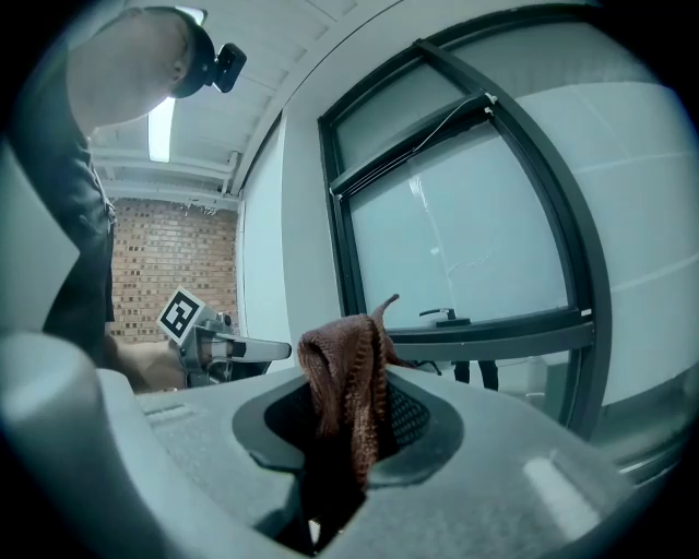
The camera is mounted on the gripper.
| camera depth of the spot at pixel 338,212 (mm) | 821 |
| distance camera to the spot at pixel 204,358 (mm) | 162 |
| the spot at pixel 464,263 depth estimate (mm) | 507 |
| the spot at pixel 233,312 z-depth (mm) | 1368 |
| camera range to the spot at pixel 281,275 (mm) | 642 |
